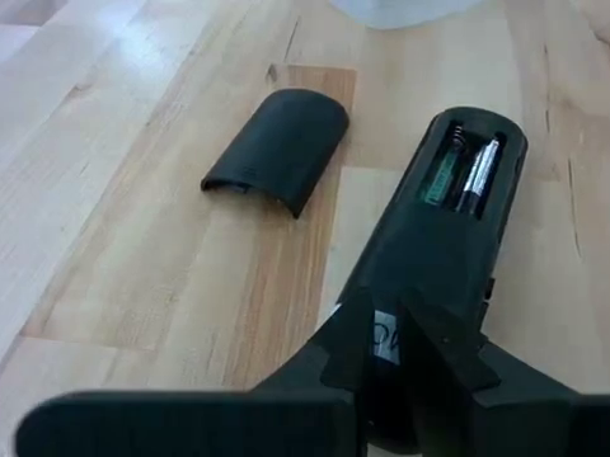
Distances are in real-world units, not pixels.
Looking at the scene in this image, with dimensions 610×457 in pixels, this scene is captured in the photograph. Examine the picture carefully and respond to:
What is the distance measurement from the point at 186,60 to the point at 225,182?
10.3cm

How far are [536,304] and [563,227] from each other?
0.123 ft

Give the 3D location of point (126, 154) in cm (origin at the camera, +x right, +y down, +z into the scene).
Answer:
(-7.5, -3.2, 18.4)

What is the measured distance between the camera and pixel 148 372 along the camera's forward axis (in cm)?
12.6

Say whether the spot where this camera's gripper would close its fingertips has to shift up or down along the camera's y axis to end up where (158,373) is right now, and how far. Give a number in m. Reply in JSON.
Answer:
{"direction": "down", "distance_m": 0.023}

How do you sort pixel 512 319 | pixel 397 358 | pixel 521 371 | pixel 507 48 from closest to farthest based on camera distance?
1. pixel 521 371
2. pixel 397 358
3. pixel 512 319
4. pixel 507 48

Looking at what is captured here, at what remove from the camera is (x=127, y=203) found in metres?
0.17

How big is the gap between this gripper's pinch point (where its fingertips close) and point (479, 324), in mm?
30

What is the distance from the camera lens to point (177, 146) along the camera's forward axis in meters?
0.18

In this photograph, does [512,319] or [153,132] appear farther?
[153,132]

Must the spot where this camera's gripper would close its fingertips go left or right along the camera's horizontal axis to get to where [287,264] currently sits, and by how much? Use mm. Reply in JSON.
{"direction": "left", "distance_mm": 27}

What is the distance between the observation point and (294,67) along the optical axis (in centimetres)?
21.8

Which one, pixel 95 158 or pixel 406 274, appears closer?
pixel 406 274

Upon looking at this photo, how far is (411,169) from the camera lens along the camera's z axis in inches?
5.49

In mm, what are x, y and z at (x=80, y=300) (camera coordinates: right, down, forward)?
(-73, 24, 143)

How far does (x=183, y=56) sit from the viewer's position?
0.750 feet

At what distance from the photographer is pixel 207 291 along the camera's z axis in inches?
5.55

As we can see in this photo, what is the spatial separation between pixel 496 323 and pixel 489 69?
0.483ft

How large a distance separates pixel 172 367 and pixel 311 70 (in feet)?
0.52

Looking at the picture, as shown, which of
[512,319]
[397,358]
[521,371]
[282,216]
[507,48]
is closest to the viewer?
[521,371]

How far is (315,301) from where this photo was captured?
13.6 cm

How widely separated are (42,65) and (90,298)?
153 millimetres

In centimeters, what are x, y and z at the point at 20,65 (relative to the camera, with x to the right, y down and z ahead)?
(-14.6, -8.5, 22.9)

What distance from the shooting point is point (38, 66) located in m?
0.23

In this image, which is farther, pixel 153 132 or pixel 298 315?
pixel 153 132

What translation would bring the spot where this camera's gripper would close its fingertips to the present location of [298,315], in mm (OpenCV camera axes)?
(-24, 8, 26)
